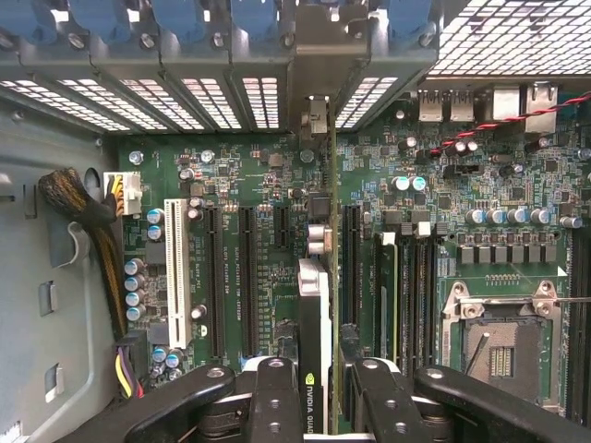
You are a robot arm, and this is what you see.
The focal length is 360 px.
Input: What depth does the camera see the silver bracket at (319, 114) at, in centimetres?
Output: 15.1 centimetres.
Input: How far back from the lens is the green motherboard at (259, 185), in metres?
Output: 0.217 metres.
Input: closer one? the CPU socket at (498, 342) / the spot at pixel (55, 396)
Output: The spot at pixel (55, 396).
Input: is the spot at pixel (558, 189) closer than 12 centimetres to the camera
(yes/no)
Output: No.
